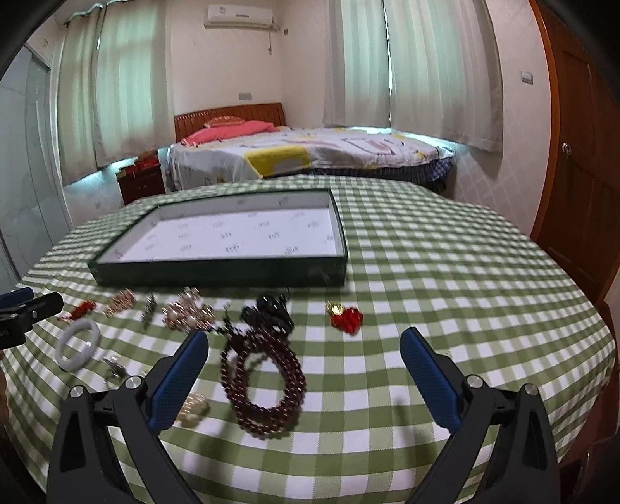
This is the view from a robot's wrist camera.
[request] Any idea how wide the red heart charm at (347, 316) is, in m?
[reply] 0.020 m
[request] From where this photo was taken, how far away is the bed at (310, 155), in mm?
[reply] 729 mm
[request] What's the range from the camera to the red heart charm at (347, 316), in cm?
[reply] 17.9 cm
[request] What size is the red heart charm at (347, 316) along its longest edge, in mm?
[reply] 28 mm
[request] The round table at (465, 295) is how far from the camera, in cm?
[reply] 19.9 cm
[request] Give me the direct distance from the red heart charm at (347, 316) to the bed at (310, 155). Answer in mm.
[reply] 683 mm
